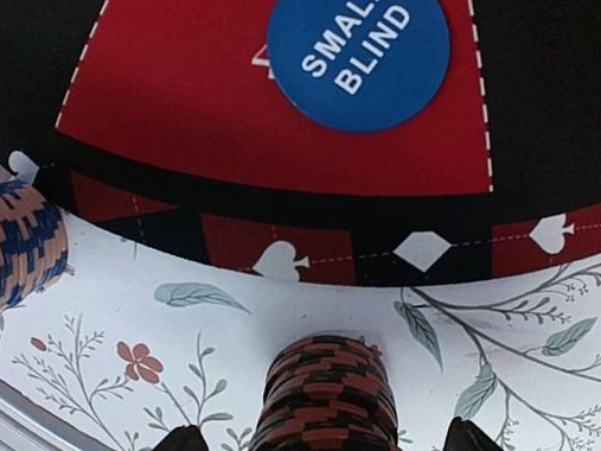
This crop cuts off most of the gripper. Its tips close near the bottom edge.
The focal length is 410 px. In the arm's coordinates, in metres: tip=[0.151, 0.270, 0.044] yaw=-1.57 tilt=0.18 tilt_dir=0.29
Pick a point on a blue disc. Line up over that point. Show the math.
Blue disc: pixel (358, 31)
Where the gripper would land: (322, 446)
Gap right in the picture ~ 0.010 m
Gap up in the picture ~ 0.101 m
Picture right, in the arm's axes = (cos(yaw), sin(yaw)) = (cos(-1.57), sin(-1.57)) = (0.001, -1.000)
Picture up, in the arm's axes = (-sin(yaw), cos(yaw)) = (1.000, 0.001)
Move = gap right * picture right + gap up * picture up = 0.010 * (0.001, -1.000) + 0.101 * (1.000, 0.001) = (0.101, -0.010) m
Target = tip + move = (0.151, 0.270) + (0.101, -0.010) = (0.252, 0.260) m
Length of the move = sqrt(0.101**2 + (-0.010)**2) = 0.101 m
Already lined up (within 0.02 m)? 0.101 >= 0.02, so no
